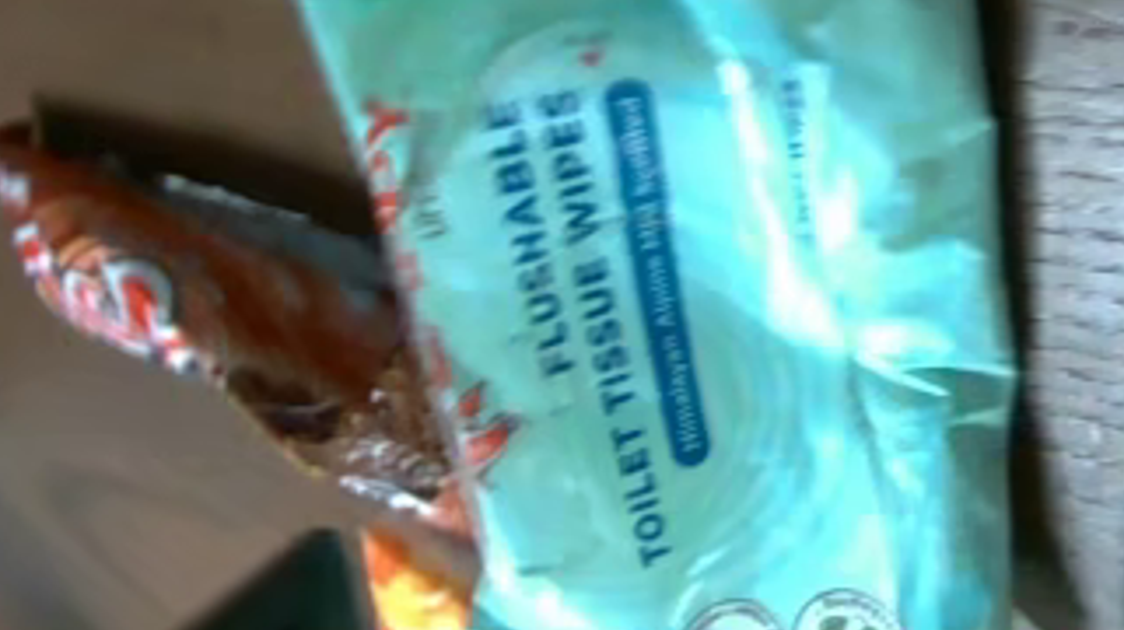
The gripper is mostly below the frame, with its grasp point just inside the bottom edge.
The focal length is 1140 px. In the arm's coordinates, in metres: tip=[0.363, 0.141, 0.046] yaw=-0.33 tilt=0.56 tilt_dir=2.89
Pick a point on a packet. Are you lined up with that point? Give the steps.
Packet: at (649, 54)
Going straight down, the gripper lands at: (918, 363)
Offset right in the image ≈ -0.027 m
Offset up in the image ≈ 0.034 m
Image right, in the arm's axes = (cos(yaw), sin(yaw)) = (cos(-0.33), sin(-0.33)) = (0.946, -0.324)
Image up, in the arm's axes = (-sin(yaw), cos(yaw)) = (0.324, 0.946)
Move = offset right × image right + offset up × image up = -0.027 × (0.946, -0.324) + 0.034 × (0.324, 0.946) = (-0.015, 0.041) m
Goal = tip + move = (0.363, 0.141) + (-0.015, 0.041) = (0.348, 0.182) m
Distance to move = √((-0.015)² + 0.041²) = 0.044 m
Lined up (within 0.02 m)? 0.044 ≥ 0.02, so no
